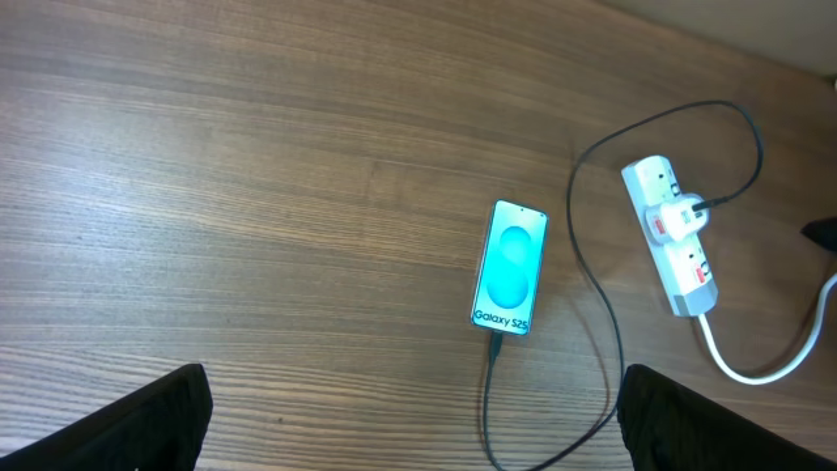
Question: Operator question: is the phone on the right of the gripper? Answer in JSON.
Answer: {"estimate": true}

Question: In the direction the gripper is pointing, how far off is the phone in cm? Answer in JSON.
Answer: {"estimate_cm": 35.7}

